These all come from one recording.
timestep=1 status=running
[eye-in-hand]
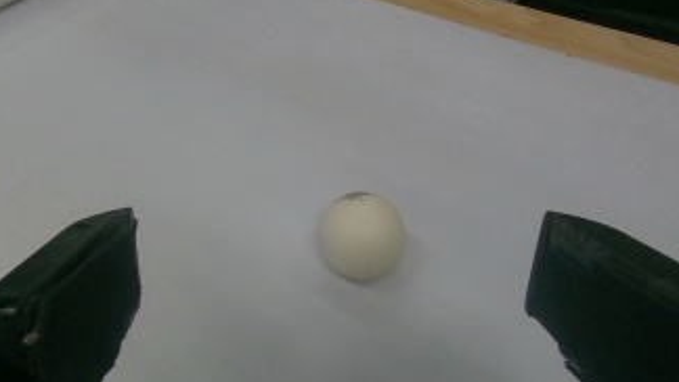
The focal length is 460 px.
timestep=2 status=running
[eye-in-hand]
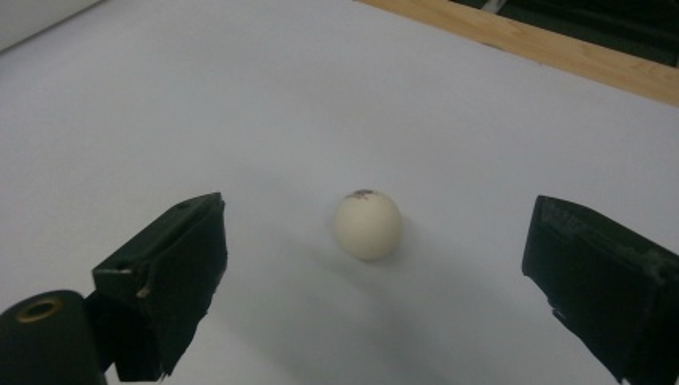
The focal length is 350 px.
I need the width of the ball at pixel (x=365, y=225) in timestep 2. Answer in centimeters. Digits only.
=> 3.9
